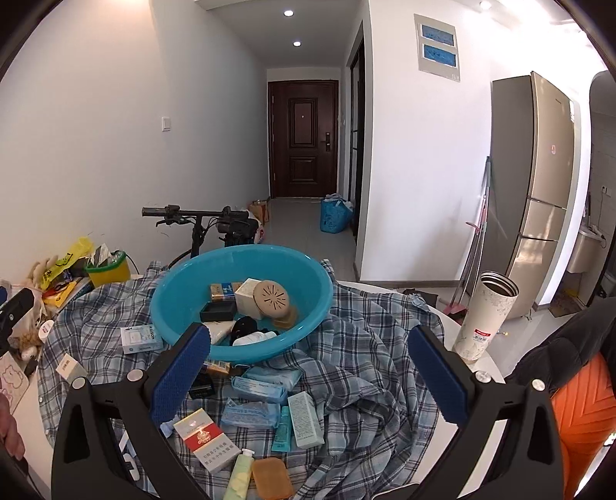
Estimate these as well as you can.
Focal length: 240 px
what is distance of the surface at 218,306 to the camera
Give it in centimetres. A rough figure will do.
Its depth is about 47 cm.
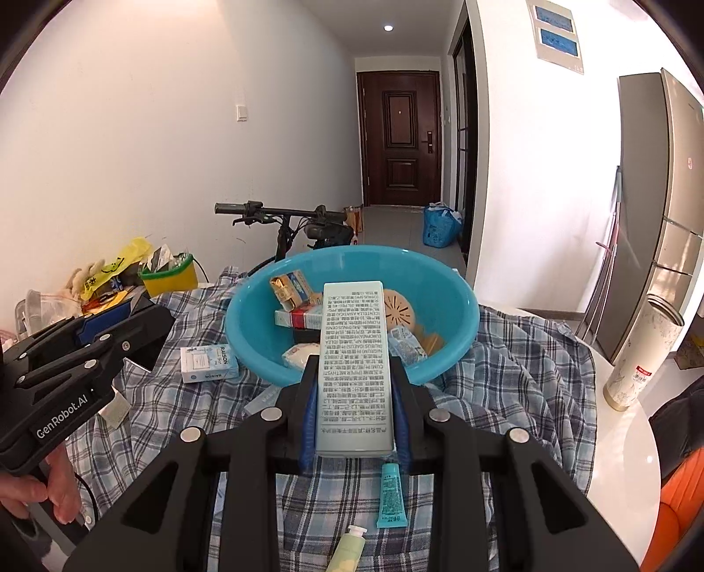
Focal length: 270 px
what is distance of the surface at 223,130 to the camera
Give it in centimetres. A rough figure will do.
Its depth is about 102 cm.
